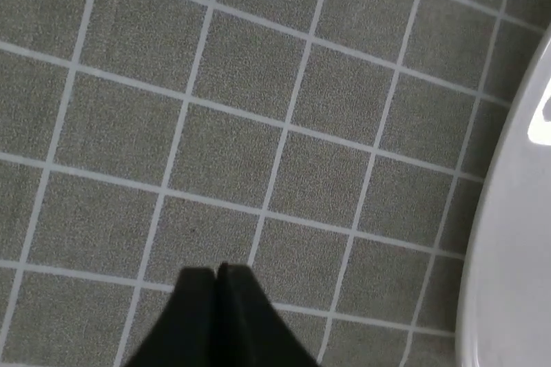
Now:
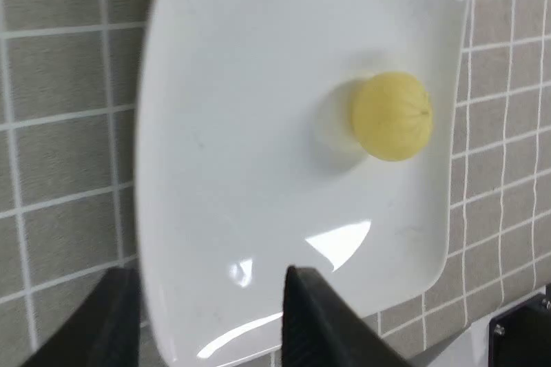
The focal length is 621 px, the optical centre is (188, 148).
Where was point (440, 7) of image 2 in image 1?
out of view
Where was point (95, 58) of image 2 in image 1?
[483, 39]
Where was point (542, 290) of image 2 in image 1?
out of view
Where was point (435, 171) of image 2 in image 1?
out of view
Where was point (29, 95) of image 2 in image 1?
[422, 46]
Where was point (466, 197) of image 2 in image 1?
out of view
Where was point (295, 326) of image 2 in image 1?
on the gripper
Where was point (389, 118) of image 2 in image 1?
out of view
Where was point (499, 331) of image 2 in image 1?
out of view
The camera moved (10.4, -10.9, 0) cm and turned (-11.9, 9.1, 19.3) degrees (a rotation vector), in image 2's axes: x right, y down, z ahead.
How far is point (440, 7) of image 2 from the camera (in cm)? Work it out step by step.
In image 1: out of view, so can't triangulate
Estimated depth ≈ 40.7 cm
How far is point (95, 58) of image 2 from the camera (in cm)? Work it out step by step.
In image 1: (483, 39)
Lens distortion: small
Corrected for the turn = (483, 39) rotated by (11.9, -9.1, -19.3) degrees = (314, -168)
Parallax in y = -168 − 58 = -226 px
Pixels from centre = -168 − 148 = -316 px
Depth = (focal length × move down − pixels from centre × move ahead) / parallax = (621 × (-10.9) − (-316) × 0) / (-226) = (-6768.9 − 0) / (-226) = -6768.9 / (-226) = 30.0 cm
